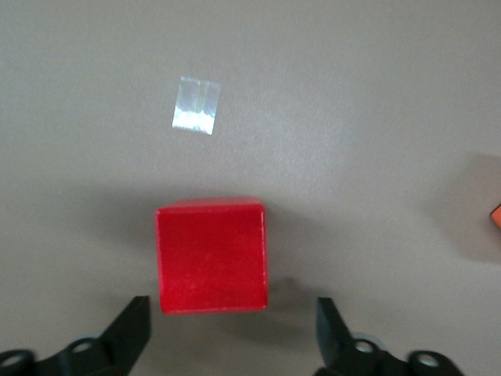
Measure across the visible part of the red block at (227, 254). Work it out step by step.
True size ≈ 4.6 cm
Opposite edges: (157, 257), (265, 253)
Size in pixels = √((265 - 157)² + (257 - 253)²) = 108 px
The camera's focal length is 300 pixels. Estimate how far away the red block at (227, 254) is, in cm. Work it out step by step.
Depth = focal length × true size / size in pixels = 300 × 4.6 / 108 = 12.8 cm
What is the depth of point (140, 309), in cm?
13.9
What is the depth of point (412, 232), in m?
0.191
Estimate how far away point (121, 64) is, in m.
0.175
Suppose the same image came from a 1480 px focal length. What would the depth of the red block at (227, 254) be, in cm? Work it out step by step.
Depth = focal length × true size / size in pixels = 1480 × 4.6 / 108 = 63.0 cm
